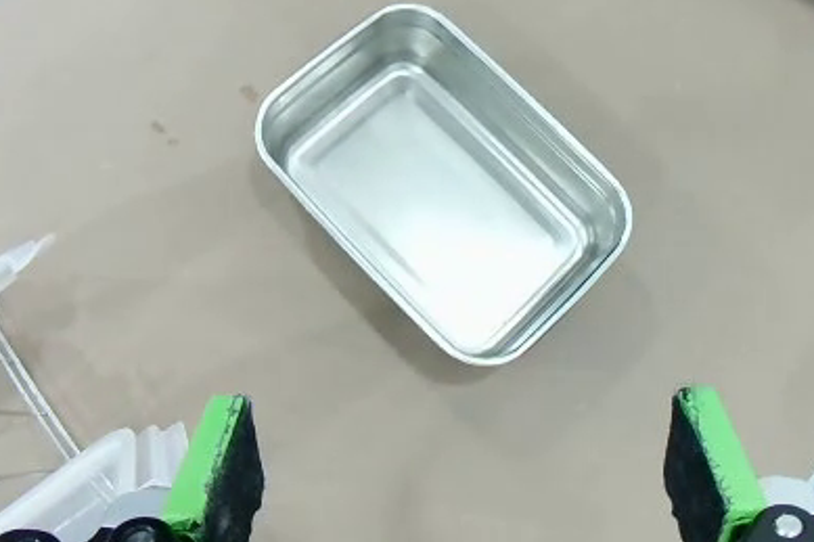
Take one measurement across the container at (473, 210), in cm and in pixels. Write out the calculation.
True span ~ 12.8 cm
Opposite edges: (359, 262), (526, 94)
Apparent span = sqrt((526 - 359)**2 + (262 - 94)**2) = 237 px
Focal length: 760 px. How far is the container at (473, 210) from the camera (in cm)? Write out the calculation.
Depth = focal length * true span / apparent span = 760 * 12.8 / 237 = 41.0 cm
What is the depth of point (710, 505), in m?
0.102
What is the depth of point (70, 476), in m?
0.326
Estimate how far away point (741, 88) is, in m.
0.478
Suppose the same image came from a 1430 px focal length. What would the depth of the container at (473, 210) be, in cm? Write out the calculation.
Depth = focal length * true span / apparent span = 1430 * 12.8 / 237 = 77.2 cm
